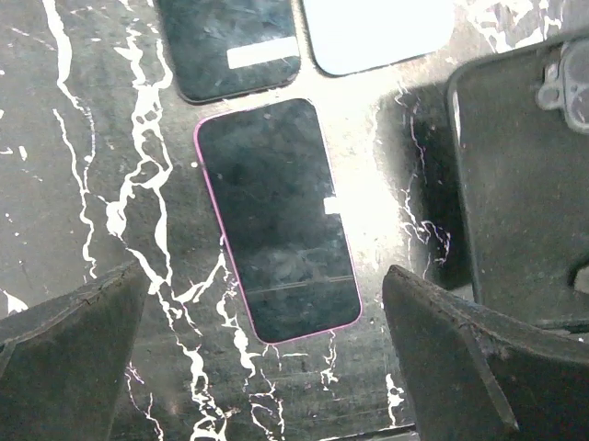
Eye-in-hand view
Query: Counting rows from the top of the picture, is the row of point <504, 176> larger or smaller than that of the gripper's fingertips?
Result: Smaller.
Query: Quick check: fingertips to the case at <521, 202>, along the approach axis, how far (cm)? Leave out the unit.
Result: 5.2
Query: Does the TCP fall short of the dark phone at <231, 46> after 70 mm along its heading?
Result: Yep.
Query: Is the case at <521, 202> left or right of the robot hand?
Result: right
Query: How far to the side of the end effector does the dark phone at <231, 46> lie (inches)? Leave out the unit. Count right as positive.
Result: -0.7
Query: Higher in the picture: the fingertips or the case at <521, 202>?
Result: The case at <521, 202>.
